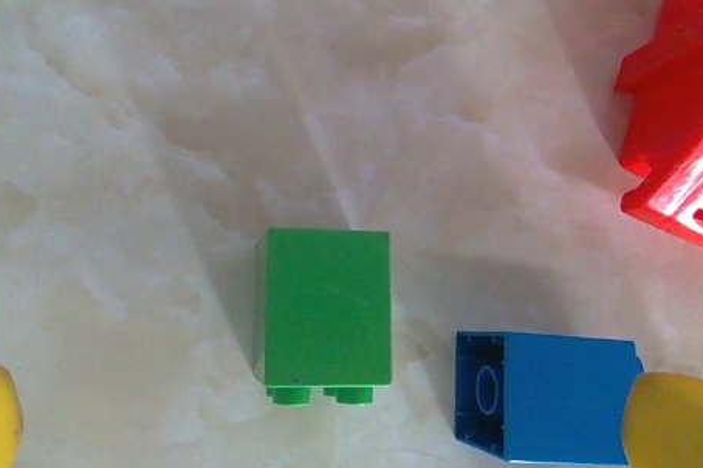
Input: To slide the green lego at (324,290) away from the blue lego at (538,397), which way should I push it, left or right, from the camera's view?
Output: left
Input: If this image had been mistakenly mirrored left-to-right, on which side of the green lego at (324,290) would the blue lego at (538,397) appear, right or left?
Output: left
